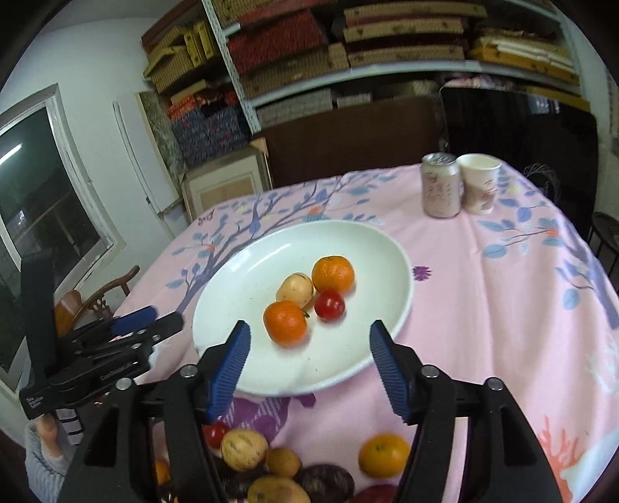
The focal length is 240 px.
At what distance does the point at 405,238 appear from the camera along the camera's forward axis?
32.1 cm

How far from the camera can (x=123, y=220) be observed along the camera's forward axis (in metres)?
1.03

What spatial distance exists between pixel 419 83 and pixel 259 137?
0.84 m

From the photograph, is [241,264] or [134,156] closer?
[241,264]

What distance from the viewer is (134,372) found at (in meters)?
0.12

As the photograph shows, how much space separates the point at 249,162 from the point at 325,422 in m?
1.21

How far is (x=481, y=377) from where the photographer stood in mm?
146

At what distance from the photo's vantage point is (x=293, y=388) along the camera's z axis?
165 mm

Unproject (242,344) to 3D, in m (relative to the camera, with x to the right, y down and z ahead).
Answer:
(-0.032, 0.037, 0.103)

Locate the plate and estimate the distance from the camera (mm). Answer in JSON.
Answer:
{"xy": [240, 271], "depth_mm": 337}

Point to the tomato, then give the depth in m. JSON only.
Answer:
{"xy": [329, 305], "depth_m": 0.230}

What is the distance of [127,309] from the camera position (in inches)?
14.97

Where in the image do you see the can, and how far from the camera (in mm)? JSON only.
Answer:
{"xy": [441, 185], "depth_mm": 295}

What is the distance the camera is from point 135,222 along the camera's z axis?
1.10 meters

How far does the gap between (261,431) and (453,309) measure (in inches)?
8.65

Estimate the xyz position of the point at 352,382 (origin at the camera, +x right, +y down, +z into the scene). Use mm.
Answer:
(36, 104, 190)

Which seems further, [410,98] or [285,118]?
[285,118]

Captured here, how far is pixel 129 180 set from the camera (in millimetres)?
1023

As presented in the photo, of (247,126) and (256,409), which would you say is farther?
(247,126)

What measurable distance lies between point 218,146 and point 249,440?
1488 millimetres
